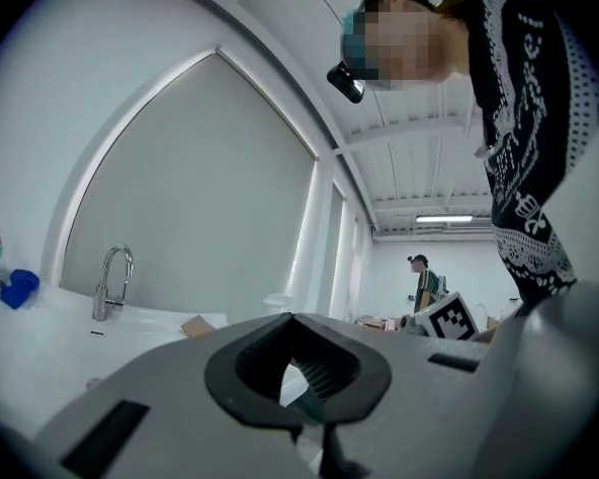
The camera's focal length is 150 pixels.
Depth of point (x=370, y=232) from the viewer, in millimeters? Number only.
3653
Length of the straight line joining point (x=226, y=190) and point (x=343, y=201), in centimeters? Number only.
219.3
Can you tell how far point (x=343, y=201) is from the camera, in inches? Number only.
103.8
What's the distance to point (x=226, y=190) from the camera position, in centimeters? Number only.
87.1
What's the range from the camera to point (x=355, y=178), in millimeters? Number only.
2254
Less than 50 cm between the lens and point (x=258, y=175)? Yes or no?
no
